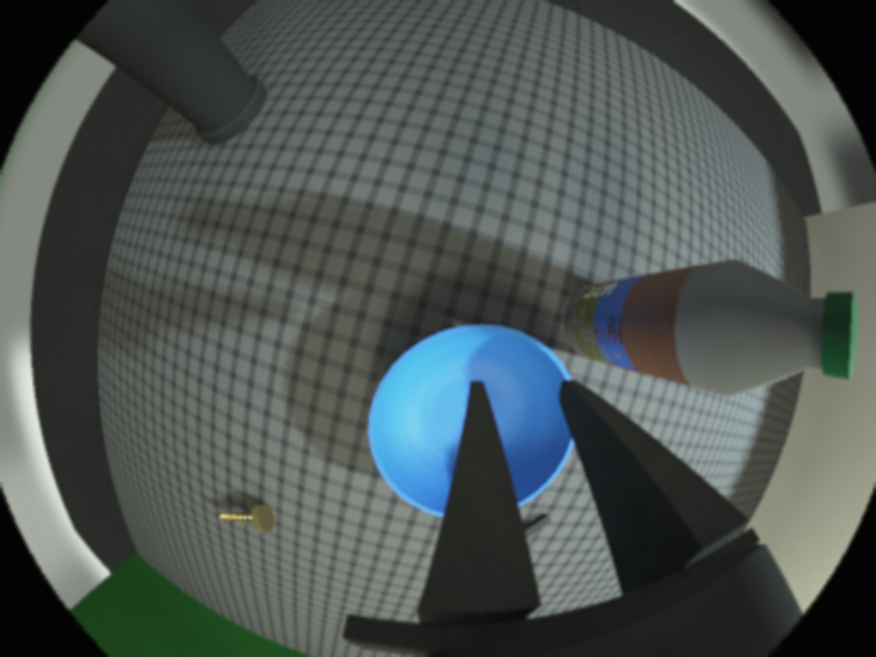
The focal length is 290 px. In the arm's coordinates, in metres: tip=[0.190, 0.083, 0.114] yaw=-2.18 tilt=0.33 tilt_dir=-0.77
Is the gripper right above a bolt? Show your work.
Bolt: at (259, 517)
Where the gripper would land: (484, 360)
Gap right in the picture: about -0.200 m
Gap up in the picture: about -0.159 m
Picture right, in the arm's axes = (cos(yaw), sin(yaw)) = (cos(-2.18), sin(-2.18)) = (-0.572, -0.820)
Picture up, in the arm's axes = (-sin(yaw), cos(yaw)) = (0.820, -0.572)
Move = gap right * picture right + gap up * picture up = -0.200 * (-0.572, -0.820) + (-0.159) * (0.820, -0.572) = (-0.016, 0.255) m
Goal = tip + move = (0.190, 0.083) + (-0.016, 0.255) = (0.174, 0.338) m
Length of the move = sqrt((-0.016)^2 + 0.255^2) = 0.256 m
Lined up (within 0.02 m)? 0.256 >= 0.02, so no
